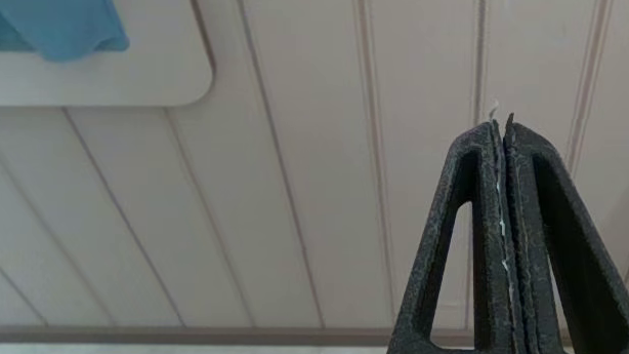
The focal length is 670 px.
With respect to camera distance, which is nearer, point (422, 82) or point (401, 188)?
point (422, 82)

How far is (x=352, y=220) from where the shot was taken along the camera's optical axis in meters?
0.971

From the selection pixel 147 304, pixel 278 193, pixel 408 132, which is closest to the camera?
pixel 408 132

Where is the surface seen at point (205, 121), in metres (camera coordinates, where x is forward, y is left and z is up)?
(0.861, 0.125, 0.068)

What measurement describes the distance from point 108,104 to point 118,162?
118 mm

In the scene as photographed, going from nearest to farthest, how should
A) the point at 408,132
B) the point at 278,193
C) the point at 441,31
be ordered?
the point at 441,31 < the point at 408,132 < the point at 278,193

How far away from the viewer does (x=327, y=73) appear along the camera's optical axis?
775 millimetres

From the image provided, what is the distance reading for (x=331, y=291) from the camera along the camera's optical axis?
1.121 metres

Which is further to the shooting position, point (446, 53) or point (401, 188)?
point (401, 188)

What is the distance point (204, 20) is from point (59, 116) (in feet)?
0.823

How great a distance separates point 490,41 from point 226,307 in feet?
2.245

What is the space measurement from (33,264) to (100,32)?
54.2 cm

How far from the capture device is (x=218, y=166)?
0.922 metres

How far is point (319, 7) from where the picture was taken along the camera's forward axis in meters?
0.711

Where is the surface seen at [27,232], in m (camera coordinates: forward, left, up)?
(1.085, 0.405, -0.079)

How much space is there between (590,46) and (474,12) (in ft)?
0.437

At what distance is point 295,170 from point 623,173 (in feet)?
1.398

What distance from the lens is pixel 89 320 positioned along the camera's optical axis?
50.15 inches

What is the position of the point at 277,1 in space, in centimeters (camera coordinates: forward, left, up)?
(71.5, 3.4, 18.0)

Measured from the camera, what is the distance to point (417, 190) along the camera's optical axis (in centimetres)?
90.6

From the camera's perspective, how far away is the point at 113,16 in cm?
74.0

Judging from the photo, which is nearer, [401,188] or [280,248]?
[401,188]

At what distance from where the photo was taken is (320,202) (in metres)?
0.952
